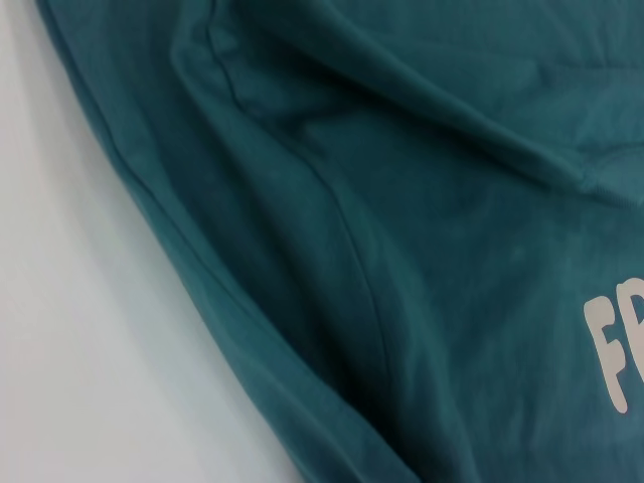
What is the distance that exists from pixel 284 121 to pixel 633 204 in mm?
192

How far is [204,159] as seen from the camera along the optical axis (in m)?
0.211

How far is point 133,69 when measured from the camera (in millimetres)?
207

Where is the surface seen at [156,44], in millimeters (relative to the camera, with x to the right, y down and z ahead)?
(-54, -69, 211)

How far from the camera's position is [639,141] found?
1.060ft

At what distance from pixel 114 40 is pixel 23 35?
2.8cm

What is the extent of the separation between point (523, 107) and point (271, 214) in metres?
0.146

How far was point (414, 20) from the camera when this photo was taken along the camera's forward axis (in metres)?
0.275

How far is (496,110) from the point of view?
28.1 cm

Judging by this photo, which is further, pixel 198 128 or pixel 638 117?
pixel 638 117

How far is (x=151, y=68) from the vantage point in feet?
0.687

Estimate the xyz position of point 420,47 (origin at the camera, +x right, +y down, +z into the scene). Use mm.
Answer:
(46, -87, 272)

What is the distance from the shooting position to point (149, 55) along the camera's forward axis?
0.210 meters

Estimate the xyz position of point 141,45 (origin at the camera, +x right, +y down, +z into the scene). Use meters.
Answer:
(-0.059, -0.068, 0.209)

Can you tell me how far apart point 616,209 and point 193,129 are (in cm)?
21.3

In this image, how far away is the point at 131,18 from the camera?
0.210m

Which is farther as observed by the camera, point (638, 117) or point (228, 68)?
point (638, 117)

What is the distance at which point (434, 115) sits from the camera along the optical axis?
26.1cm

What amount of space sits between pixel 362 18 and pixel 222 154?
9.6 cm

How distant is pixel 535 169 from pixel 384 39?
3.59 inches
